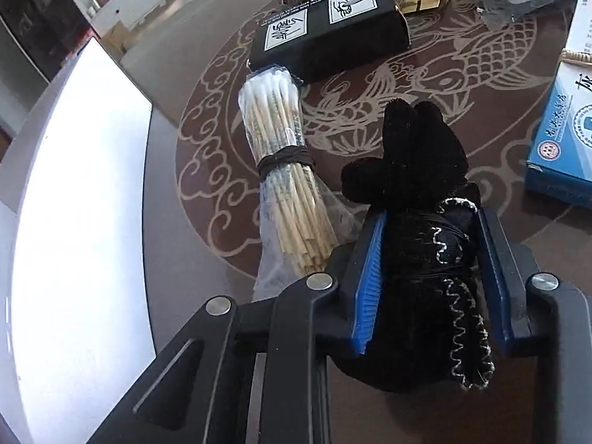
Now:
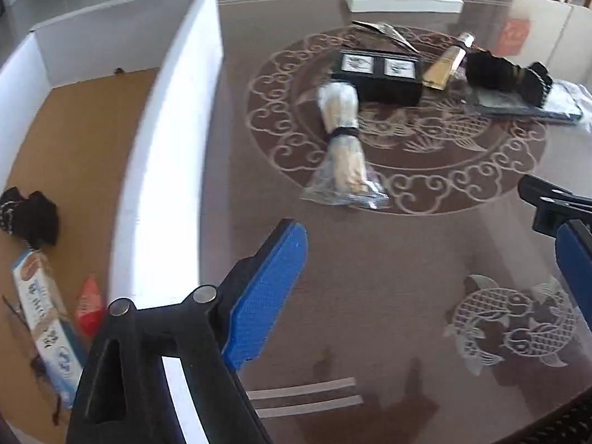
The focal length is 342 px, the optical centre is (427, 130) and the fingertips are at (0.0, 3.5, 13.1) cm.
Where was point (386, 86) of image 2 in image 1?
[347, 40]
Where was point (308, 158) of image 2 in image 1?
[254, 220]
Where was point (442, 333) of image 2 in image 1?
out of view
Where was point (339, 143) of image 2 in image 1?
[271, 187]
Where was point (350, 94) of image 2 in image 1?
[276, 87]
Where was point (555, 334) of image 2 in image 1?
out of view
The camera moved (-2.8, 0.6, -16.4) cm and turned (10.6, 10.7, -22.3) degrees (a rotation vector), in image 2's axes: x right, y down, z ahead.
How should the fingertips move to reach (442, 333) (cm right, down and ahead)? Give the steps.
In image 1: out of view, so can't triangulate
Depth ≈ 20.9 cm
Right of the camera ≈ 1.1 cm
Down from the camera ≈ 14.2 cm
Offset = (right, down, depth) - fingertips = (1.1, 14.2, 20.9) - (0.0, 3.5, 13.1) = (1.1, 10.7, 7.8) cm
Would closing now pinch that exact spot? no
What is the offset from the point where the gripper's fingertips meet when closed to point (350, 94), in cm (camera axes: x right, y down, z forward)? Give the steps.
In image 1: (276, 87)
Lens distortion: significant, but it mostly cancels in the depth
Without the rotation = (276, 87) rotated by (-10.6, -10.7, 22.3) degrees = (217, 77)
Shift in x = 217 - 350 = -133 px
Pixels from centre = 217 - 427 = -210 px
Depth = (focal length · move right - pixels from centre · move ahead) / shift = (342 · (-2.8) - (-210) · (-16.4)) / (-133) = (-957.6 - 3444) / (-133) = -4401.6 / (-133) = 33.1 cm
Right of the camera ≈ -7.6 cm
Down from the camera ≈ -3.6 cm
Offset = (right, down, depth) - fingertips = (-7.6, -3.6, 33.1) - (0.0, 3.5, 13.1) = (-7.6, -7.1, 20.0) cm
Would closing now pinch that exact spot? no
